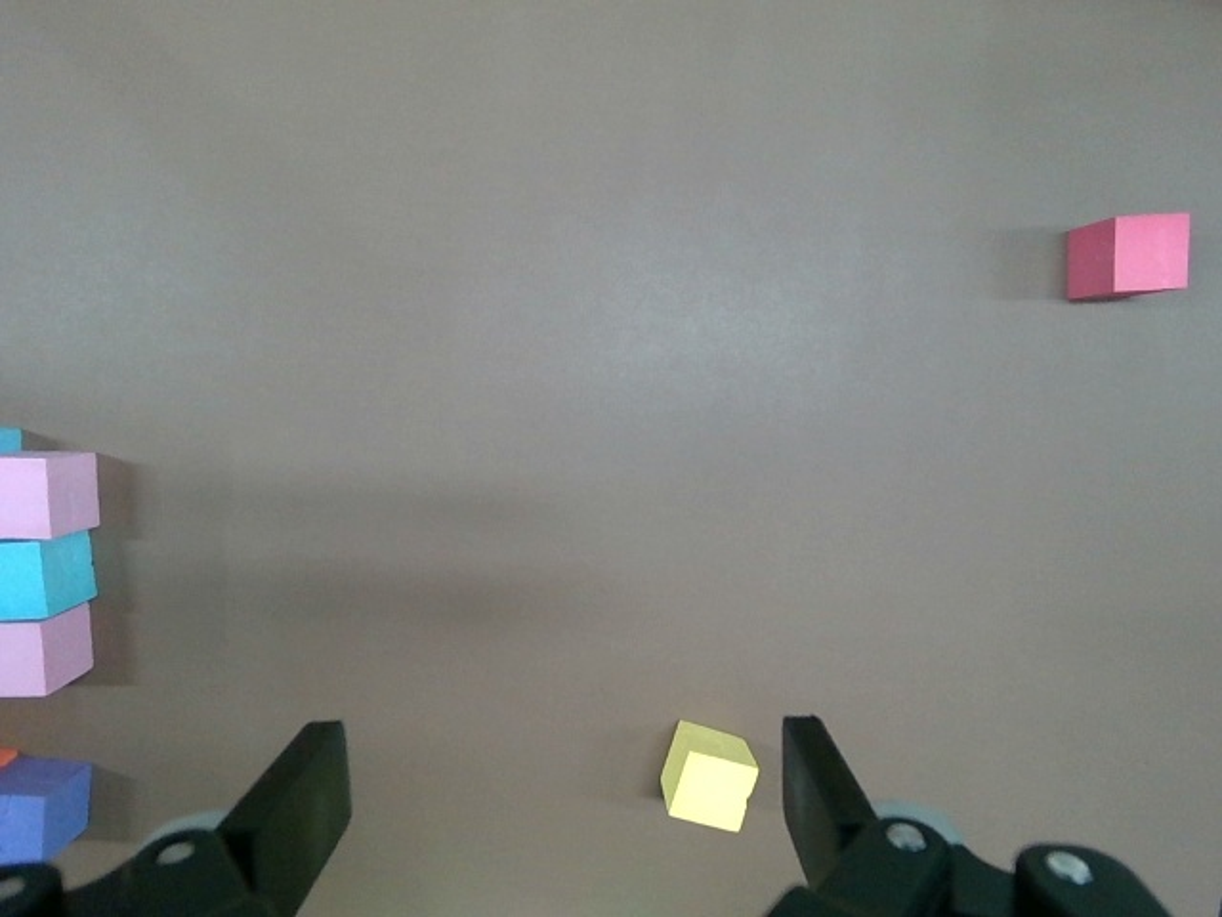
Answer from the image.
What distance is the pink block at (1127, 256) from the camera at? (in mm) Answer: 585 mm.
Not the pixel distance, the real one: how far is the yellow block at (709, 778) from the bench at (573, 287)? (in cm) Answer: 42.4 cm.
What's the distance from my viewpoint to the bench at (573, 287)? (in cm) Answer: 62.1 cm.
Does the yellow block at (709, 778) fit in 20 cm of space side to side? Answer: Yep.
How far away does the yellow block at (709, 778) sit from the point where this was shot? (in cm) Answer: 61.0 cm.
